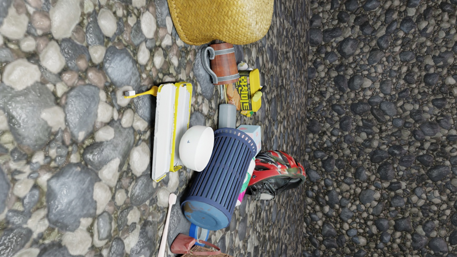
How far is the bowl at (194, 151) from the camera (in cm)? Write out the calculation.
Endpoints: (196, 125), (196, 171)
Real span ~ 10.6 cm
Apparent span = 171 - 125 = 46 px
Focal length ~ 330 px
Distance = focal length * real span / apparent span = 330 * 10.6 / 46 = 76.0 cm
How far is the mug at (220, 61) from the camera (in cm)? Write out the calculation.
Endpoints: (215, 43), (223, 84)
Real span ~ 11.7 cm
Apparent span = sqrt((223 - 215)**2 + (84 - 43)**2) = 42 px
Distance = focal length * real span / apparent span = 330 * 11.7 / 42 = 91.9 cm
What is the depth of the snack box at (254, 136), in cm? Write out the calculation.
Endpoints: (239, 125), (259, 152)
Real span ~ 11.7 cm
Apparent span = sqrt((259 - 239)**2 + (152 - 125)**2) = 34 px
Distance = focal length * real span / apparent span = 330 * 11.7 / 34 = 113.6 cm
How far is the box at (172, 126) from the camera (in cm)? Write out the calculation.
Endpoints: (169, 83), (162, 179)
Real span ~ 21.1 cm
Apparent span = sqrt((169 - 162)**2 + (179 - 83)**2) = 96 px
Distance = focal length * real span / apparent span = 330 * 21.1 / 96 = 72.5 cm
